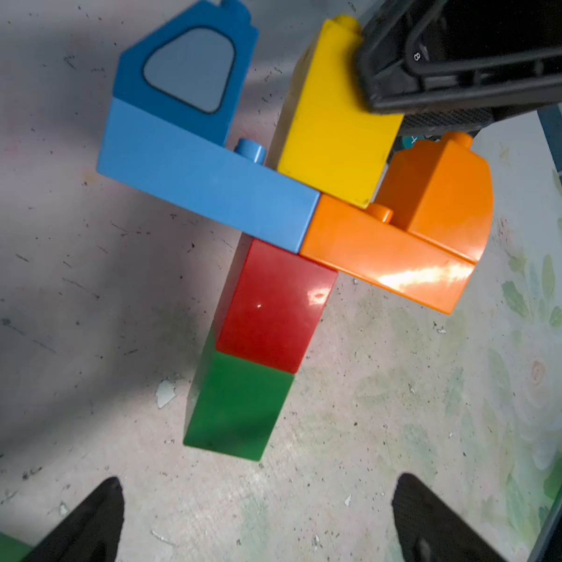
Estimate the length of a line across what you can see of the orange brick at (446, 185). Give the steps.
True span: about 3.4 cm
Opposite edges: (422, 240), (468, 136)
Span in pixels = sqrt((468 - 422)^2 + (240 - 136)^2) = 114 px
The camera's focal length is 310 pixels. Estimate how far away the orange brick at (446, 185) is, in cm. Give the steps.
Depth = focal length * true span / span in pixels = 310 * 3.4 / 114 = 9.2 cm
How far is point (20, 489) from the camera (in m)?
0.128
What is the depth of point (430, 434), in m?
0.242
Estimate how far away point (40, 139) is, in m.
0.145
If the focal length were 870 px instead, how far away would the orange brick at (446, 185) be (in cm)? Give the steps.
Depth = focal length * true span / span in pixels = 870 * 3.4 / 114 = 25.9 cm
